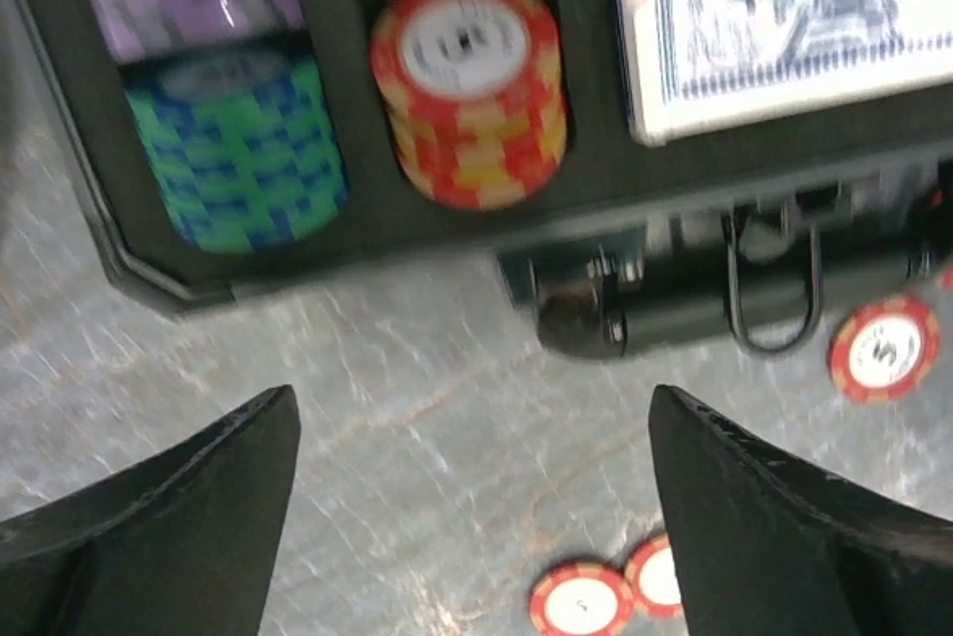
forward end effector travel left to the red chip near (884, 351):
63 mm
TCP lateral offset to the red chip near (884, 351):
Right 142 mm
